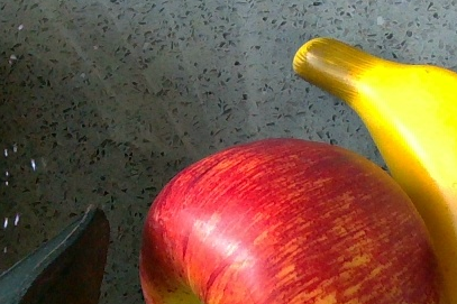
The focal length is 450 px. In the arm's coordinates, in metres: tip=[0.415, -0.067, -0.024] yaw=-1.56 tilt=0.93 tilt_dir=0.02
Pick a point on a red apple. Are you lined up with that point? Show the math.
Red apple: pixel (302, 270)
Where the gripper would land, going straight down: (284, 224)
Gap right in the image ≈ 0.001 m
Gap up in the image ≈ -0.013 m
Image right, in the arm's axes = (cos(yaw), sin(yaw)) = (cos(-1.56), sin(-1.56)) = (0.011, -1.000)
Image up, in the arm's axes = (-sin(yaw), cos(yaw)) = (1.000, 0.011)
Move = gap right × image right + gap up × image up = 0.001 × (0.011, -1.000) + (-0.013) × (1.000, 0.011) = (-0.013, -0.001) m
Target = tip + move = (0.415, -0.067) + (-0.013, -0.001) = (0.402, -0.068) m
Length of the move = √((-0.013)² + (-0.001)²) = 0.013 m
Lined up (within 0.02 m)? 0.013 < 0.02, so yes
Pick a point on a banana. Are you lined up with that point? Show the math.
Banana: pixel (448, 158)
Where the gripper would land, going straight down: (284, 224)
Gap right in the image ≈ 0.049 m
Gap up in the image ≈ 0.022 m
Image right, in the arm's axes = (cos(yaw), sin(yaw)) = (cos(-1.56), sin(-1.56)) = (0.011, -1.000)
Image up, in the arm's axes = (-sin(yaw), cos(yaw)) = (1.000, 0.011)
Move = gap right × image right + gap up × image up = 0.049 × (0.011, -1.000) + 0.022 × (1.000, 0.011) = (0.023, -0.049) m
Target = tip + move = (0.415, -0.067) + (0.023, -0.049) = (0.438, -0.116) m
Length of the move = √(0.023² + (-0.049)²) = 0.054 m
Lined up (within 0.02 m)? 0.054 ≥ 0.02, so no
